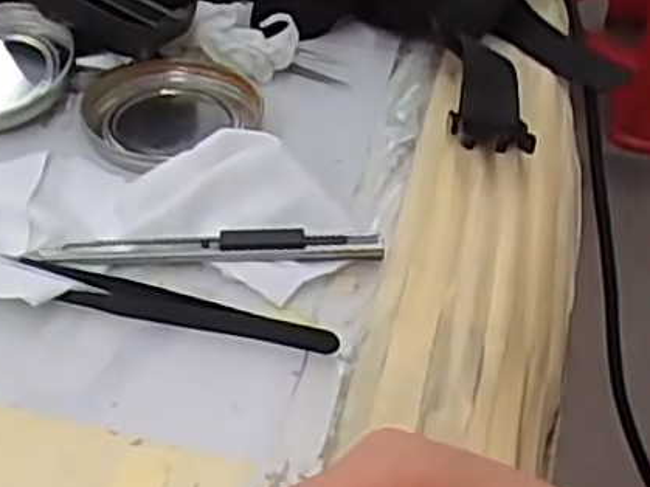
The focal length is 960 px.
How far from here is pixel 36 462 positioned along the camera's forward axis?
0.284 metres

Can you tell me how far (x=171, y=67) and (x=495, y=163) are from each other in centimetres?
16.0

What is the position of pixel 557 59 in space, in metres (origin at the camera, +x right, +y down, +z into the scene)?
(0.108, -0.085, 0.476)

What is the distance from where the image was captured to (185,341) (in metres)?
0.331

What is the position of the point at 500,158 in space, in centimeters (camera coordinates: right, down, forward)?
(6.8, -3.3, 39.5)

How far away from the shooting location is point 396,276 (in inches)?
13.95

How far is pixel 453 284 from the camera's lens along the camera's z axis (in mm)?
351

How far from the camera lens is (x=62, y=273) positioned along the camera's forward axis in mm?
344

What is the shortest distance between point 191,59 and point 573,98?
0.176m

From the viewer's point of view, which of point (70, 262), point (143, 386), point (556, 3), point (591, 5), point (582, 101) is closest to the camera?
point (143, 386)

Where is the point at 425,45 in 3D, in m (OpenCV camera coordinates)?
(0.048, -0.096, 0.489)

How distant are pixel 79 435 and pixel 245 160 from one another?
134mm

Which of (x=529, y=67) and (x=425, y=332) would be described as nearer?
(x=425, y=332)

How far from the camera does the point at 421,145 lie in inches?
16.34

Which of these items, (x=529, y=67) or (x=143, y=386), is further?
(x=529, y=67)

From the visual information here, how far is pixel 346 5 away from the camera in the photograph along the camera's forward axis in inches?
19.54

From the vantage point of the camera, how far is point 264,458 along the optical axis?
0.292 metres

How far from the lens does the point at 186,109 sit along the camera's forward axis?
45.0 cm

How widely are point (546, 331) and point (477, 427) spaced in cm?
5.7

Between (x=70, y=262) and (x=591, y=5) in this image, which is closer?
(x=70, y=262)

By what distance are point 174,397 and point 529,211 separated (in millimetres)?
160

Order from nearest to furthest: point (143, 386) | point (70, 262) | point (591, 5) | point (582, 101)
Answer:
point (143, 386) → point (70, 262) → point (582, 101) → point (591, 5)

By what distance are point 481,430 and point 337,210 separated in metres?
0.105
